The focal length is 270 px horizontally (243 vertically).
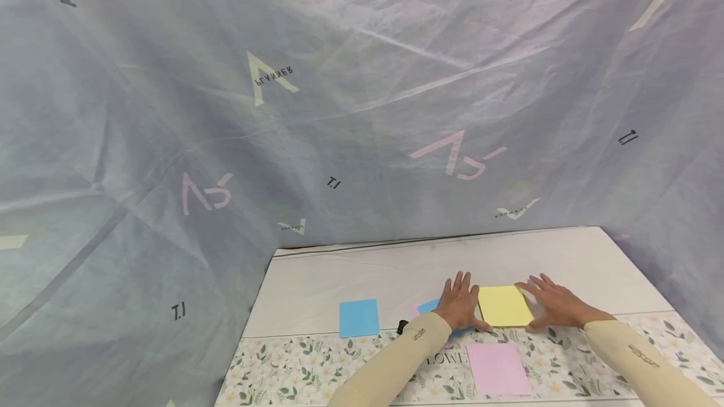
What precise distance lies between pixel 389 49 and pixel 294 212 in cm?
52.9

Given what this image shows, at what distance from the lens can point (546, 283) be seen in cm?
61.9

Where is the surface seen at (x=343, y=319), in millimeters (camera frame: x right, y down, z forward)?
(-46, 331, 688)

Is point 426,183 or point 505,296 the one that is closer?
point 426,183

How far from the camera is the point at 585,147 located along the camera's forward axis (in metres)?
0.562

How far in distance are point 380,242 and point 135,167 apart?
25.41 inches

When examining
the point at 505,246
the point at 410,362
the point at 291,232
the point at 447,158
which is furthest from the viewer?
the point at 291,232

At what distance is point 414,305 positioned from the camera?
0.688m

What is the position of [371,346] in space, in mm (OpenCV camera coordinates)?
(24, 372, 627)

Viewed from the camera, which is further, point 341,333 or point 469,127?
point 341,333

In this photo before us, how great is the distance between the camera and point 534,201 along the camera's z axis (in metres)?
0.697

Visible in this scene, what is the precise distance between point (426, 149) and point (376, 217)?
28.0cm

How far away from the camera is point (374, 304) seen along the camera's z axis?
699mm

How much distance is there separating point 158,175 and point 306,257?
51.0 centimetres

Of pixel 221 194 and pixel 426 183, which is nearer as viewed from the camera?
pixel 426 183

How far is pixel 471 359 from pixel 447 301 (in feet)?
0.452

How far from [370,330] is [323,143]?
1.654 ft

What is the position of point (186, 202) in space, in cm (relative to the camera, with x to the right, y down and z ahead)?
(-37.2, -0.3, 57.0)

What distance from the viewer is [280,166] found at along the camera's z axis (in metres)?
0.625

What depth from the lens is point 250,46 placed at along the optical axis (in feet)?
1.394

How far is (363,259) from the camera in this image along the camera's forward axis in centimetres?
83.0

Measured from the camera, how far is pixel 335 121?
0.507m

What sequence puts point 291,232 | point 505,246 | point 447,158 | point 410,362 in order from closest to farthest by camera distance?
point 410,362, point 447,158, point 505,246, point 291,232
